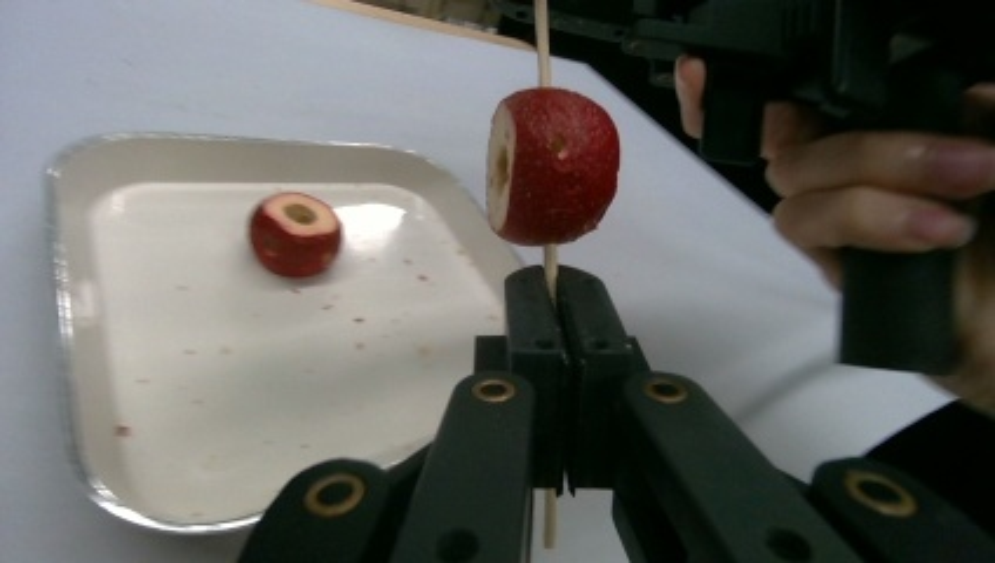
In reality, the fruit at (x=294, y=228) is 3.0cm wide.
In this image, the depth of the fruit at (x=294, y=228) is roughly 17.1cm.
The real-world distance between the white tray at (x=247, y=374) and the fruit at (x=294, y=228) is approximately 5.0cm.
